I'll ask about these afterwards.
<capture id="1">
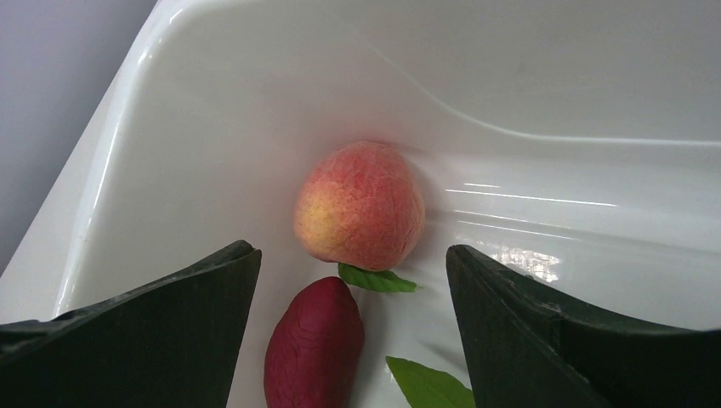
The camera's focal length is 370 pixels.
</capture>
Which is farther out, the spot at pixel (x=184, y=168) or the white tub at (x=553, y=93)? the spot at pixel (x=184, y=168)
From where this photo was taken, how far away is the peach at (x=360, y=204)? 172 mm
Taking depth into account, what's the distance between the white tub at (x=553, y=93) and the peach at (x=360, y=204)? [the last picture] 90 mm
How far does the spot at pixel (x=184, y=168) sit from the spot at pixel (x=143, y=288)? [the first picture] 77 mm
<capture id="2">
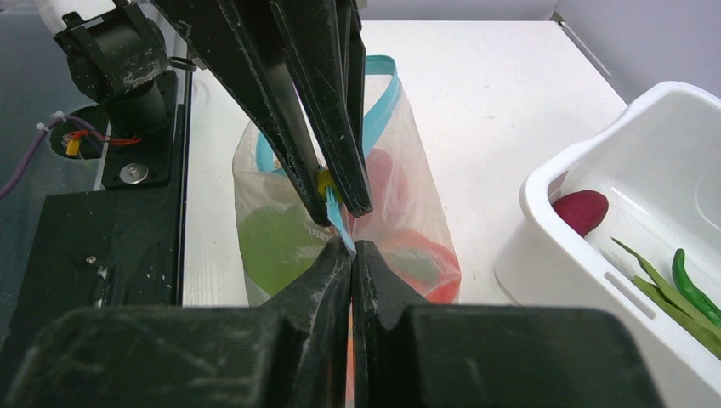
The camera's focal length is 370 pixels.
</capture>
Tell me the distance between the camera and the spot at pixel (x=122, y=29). 344 mm
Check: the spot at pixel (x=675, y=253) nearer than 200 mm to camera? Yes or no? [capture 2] no
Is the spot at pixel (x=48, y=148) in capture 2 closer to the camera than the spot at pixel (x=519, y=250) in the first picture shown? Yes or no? no
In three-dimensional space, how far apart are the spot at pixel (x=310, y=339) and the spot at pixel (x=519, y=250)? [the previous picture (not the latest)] 117 mm
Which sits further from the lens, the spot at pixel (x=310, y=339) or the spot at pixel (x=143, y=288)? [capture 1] the spot at pixel (x=310, y=339)
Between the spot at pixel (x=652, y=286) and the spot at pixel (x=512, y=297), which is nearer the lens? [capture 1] the spot at pixel (x=512, y=297)
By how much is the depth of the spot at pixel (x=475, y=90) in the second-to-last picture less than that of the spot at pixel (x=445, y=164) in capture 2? 358 mm
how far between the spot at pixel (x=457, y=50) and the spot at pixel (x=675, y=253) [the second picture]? 450 mm
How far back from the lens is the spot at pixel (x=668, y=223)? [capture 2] 470 mm
